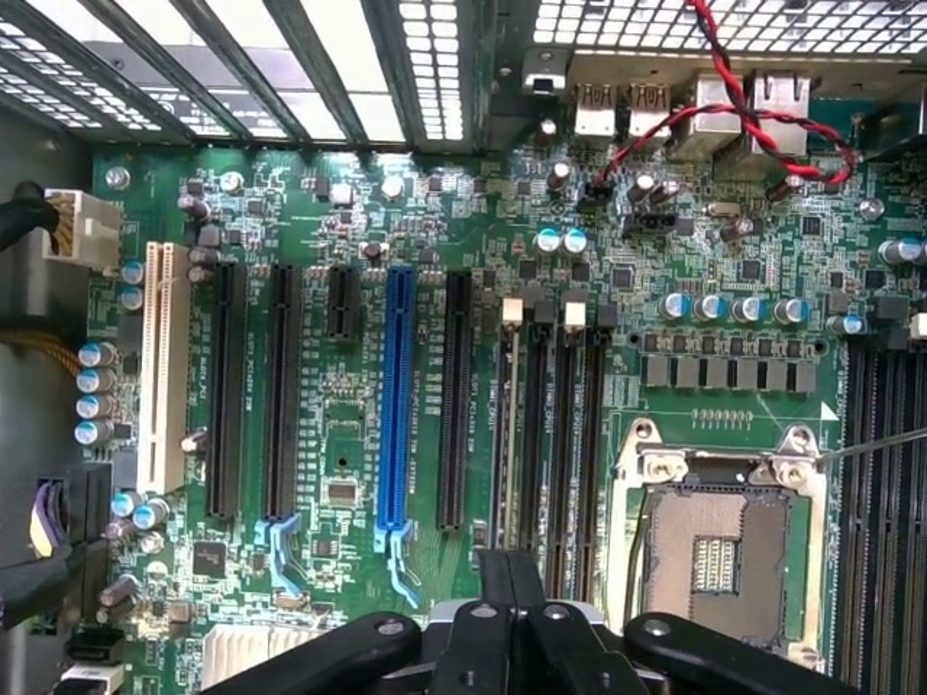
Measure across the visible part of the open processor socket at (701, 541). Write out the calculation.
True span ≈ 7.8 cm
Endpoints: (609, 538), (825, 547)
Apparent span = √((825 − 609)² + (547 − 538)²) = 216 px
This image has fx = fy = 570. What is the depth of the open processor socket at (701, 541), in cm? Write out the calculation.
Depth = focal length × true span ÷ apparent span = 570 × 7.8 ÷ 216 = 20.6 cm
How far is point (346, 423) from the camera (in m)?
0.206
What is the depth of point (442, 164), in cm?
20.5
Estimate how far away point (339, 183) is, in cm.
20.6
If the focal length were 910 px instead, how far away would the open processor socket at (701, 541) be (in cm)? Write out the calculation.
Depth = focal length × true span ÷ apparent span = 910 × 7.8 ÷ 216 = 32.9 cm
